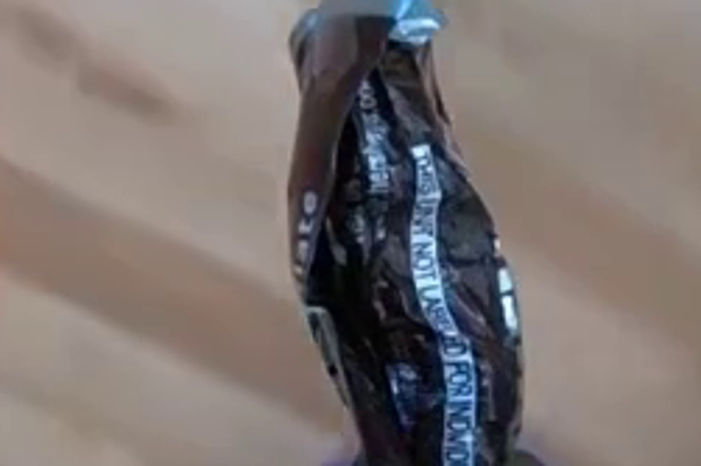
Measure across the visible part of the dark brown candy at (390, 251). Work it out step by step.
Physical span: about 1.9 cm
Opposite edges: (293, 269), (491, 234)
Span in pixels = sqrt((491 - 293)^2 + (269 - 234)^2) = 201 px
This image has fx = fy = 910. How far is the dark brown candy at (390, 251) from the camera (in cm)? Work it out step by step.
Distance = focal length * physical span / span in pixels = 910 * 1.9 / 201 = 8.6 cm
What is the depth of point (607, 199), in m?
0.28
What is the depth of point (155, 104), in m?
0.27
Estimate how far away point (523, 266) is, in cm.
29.6
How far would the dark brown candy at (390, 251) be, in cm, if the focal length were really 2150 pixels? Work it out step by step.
Distance = focal length * physical span / span in pixels = 2150 * 1.9 / 201 = 20.3 cm
